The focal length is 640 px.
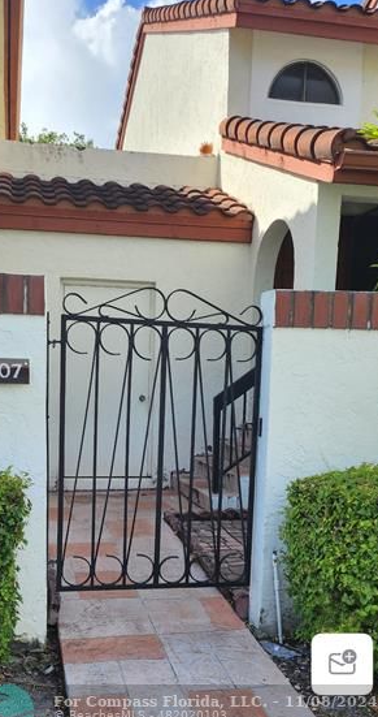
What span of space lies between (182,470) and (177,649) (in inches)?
153

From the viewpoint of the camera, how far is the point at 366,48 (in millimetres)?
8737

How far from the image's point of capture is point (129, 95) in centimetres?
1301

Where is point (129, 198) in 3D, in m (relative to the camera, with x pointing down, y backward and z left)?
(-1.82, -7.28, 0.68)

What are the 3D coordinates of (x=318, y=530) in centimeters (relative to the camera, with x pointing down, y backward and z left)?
(95, -357, -72)

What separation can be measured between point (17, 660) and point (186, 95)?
327 inches

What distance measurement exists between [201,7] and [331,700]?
8461 millimetres

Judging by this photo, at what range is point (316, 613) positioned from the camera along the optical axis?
3718 mm

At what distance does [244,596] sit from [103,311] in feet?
12.4

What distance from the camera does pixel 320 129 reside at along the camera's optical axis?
5388 millimetres

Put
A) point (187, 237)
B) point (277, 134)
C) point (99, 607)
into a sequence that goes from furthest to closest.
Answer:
point (187, 237)
point (277, 134)
point (99, 607)

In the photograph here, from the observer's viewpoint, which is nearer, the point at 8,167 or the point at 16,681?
the point at 16,681

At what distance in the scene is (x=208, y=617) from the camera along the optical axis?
4.22 meters

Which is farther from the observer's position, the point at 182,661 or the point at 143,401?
the point at 143,401

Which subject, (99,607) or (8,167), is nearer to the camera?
(99,607)

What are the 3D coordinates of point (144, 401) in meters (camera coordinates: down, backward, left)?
(0.50, -7.57, 0.52)

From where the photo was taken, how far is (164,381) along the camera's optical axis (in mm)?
4207

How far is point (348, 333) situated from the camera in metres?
4.09

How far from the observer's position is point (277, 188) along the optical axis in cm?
661

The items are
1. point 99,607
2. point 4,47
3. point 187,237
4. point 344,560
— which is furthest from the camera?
point 4,47

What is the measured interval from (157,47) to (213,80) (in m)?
2.85

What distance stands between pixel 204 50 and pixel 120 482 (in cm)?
601

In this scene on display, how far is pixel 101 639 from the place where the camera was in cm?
386
